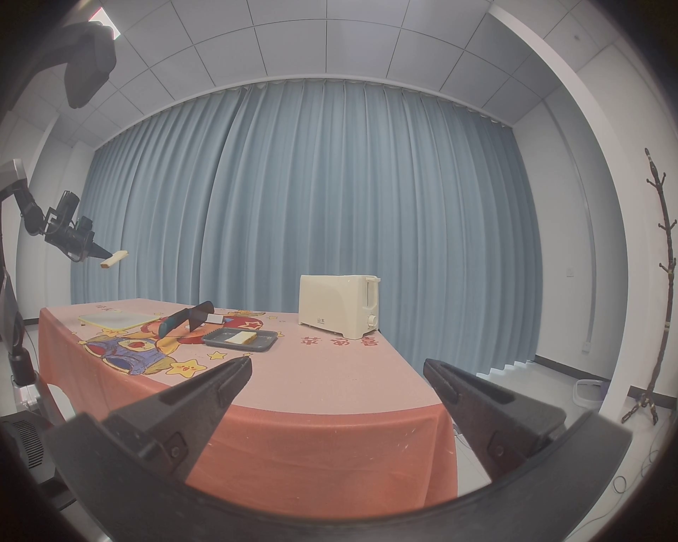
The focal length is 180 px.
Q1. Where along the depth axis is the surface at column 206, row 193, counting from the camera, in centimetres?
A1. 120.7 centimetres.

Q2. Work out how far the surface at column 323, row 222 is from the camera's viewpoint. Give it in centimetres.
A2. 127.2 centimetres.

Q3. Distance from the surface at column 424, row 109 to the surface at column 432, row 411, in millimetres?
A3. 2272 millimetres.

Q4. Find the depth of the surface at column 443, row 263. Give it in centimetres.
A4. 131.3 centimetres.

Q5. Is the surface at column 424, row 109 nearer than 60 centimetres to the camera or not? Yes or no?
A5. No.

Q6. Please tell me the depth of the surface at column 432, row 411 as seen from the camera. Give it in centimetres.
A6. 17.5 centimetres.

